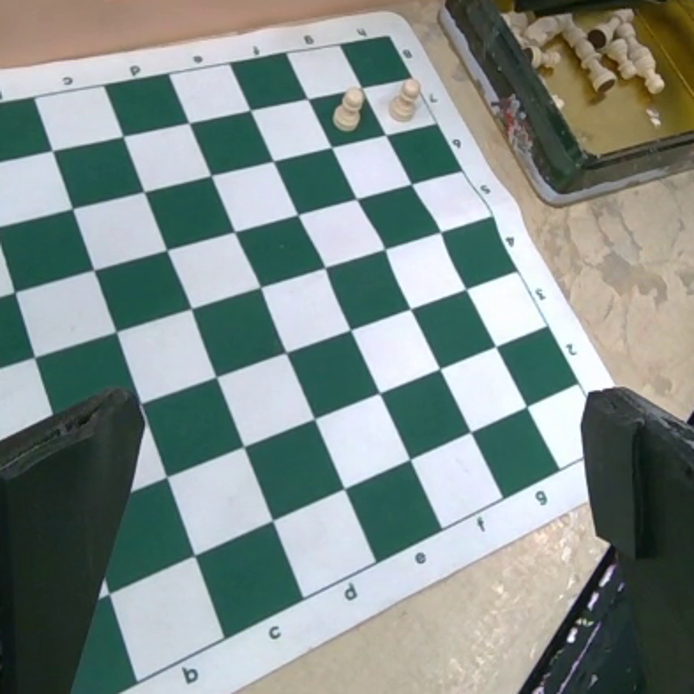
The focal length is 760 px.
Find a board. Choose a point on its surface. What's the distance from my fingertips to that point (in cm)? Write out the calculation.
Where the fingertips would meet: at (370, 406), depth ≈ 14.8 cm
Board: at (131, 226), depth ≈ 39.1 cm
Ahead = object depth - fingertip depth = 39.1 - 14.8 = 24.3 cm
Right of the fingertips ≈ -13.6 cm
Down from the fingertips ≈ -5.1 cm
Straight-line distance = √(ahead² + right² + down²) = √(24.3² + (-13.6)² + (-5.1)²) = 28.3 cm
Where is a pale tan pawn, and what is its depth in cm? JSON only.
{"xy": [350, 112], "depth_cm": 45.4}
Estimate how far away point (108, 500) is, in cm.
13.1
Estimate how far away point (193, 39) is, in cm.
45.8
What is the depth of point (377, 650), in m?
0.337
